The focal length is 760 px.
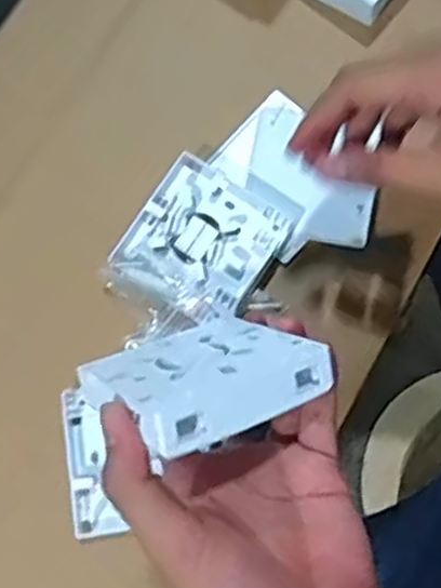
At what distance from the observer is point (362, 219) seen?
475mm

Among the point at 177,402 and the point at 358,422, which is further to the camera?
the point at 358,422

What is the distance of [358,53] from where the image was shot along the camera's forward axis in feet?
1.70

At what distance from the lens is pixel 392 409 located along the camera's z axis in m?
1.21

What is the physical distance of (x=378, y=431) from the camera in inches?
47.52

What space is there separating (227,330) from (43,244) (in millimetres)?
284

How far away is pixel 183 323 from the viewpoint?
0.47 meters

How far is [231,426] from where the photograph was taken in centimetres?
31.3

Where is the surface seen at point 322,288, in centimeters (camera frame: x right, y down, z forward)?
(6.6, -0.4, 49.3)

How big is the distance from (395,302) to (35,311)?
0.29 meters

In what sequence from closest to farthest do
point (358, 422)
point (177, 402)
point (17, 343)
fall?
point (177, 402)
point (17, 343)
point (358, 422)

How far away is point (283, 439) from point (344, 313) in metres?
0.13

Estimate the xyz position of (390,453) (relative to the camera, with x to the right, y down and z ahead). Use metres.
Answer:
(0.263, 0.242, 1.208)

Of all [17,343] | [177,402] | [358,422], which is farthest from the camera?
[358,422]

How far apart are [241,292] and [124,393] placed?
0.16m

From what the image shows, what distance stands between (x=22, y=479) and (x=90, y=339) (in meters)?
0.11

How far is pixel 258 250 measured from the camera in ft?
1.56

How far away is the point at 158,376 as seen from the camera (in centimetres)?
33.9

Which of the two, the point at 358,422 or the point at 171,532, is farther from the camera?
the point at 358,422

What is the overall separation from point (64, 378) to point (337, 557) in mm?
322

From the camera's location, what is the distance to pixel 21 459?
580 millimetres

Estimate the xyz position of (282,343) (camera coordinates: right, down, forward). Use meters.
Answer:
(0.029, 0.022, 0.352)

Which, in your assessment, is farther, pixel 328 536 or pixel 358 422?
pixel 358 422
